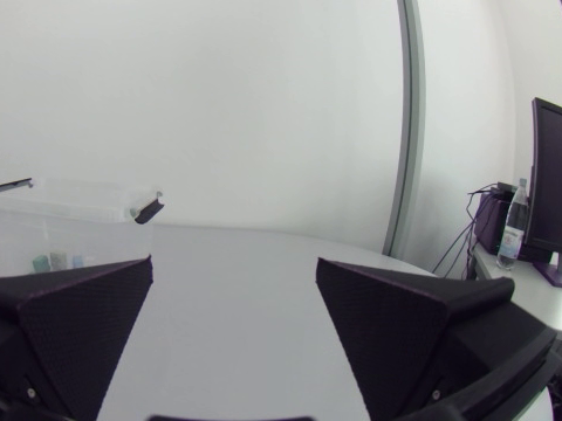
sensor-to-container @ [74, 192] distance: 382 mm.
sensor-to-surface at [107, 291] distance: 61 mm.
sensor-to-surface at [41, 43] distance: 472 mm.
